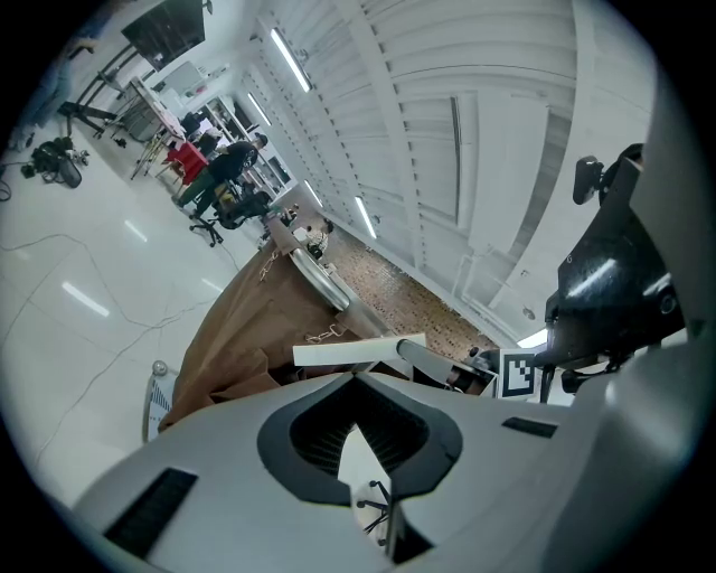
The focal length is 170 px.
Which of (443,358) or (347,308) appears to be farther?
(347,308)

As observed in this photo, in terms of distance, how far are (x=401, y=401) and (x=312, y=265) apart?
0.23 metres

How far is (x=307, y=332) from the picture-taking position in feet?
0.96

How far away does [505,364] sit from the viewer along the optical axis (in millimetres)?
161

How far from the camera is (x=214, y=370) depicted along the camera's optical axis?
25.3cm

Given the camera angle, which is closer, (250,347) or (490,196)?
(250,347)

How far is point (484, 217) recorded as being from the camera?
148.2 cm

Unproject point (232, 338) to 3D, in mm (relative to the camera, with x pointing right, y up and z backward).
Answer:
(-236, -101, -265)

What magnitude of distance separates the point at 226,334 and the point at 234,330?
2.7 centimetres

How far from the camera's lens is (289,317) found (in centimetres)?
28.5

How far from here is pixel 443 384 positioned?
20.0 cm

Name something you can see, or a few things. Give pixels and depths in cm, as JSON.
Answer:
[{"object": "card", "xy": [359, 351], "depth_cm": 25.3}, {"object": "bag", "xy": [252, 326], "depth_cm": 27.5}]

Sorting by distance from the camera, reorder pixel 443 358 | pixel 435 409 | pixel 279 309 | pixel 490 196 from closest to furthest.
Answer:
pixel 435 409 → pixel 443 358 → pixel 279 309 → pixel 490 196

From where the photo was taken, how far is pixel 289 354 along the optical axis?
295mm

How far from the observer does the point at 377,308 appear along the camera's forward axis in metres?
3.83

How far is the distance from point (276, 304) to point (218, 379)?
0.21m

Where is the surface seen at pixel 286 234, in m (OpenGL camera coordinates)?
(-0.155, 0.109, -0.342)

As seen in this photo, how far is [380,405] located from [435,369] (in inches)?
6.57
